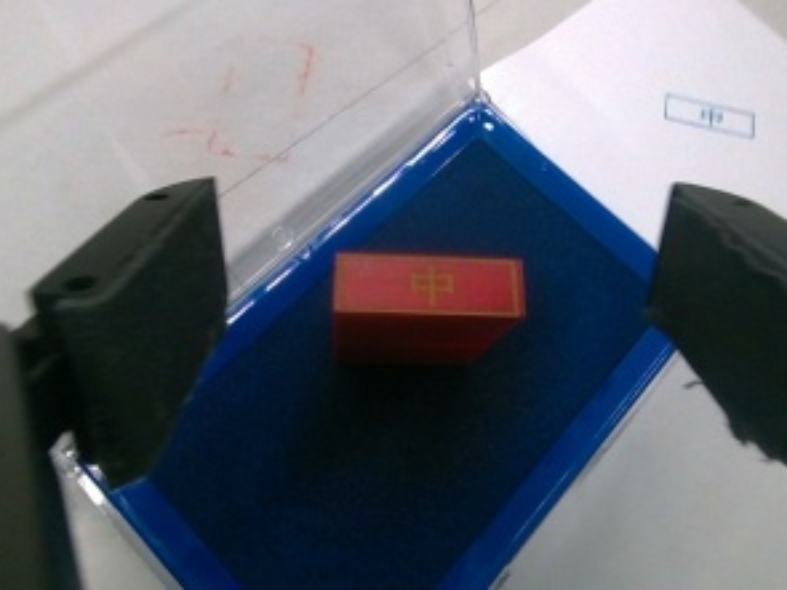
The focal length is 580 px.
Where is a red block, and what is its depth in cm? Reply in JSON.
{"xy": [430, 305], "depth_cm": 10.0}
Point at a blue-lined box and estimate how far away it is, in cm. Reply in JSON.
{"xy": [529, 481], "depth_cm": 12.7}
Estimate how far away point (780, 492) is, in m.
0.145
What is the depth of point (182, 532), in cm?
11.9
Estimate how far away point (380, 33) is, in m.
0.185
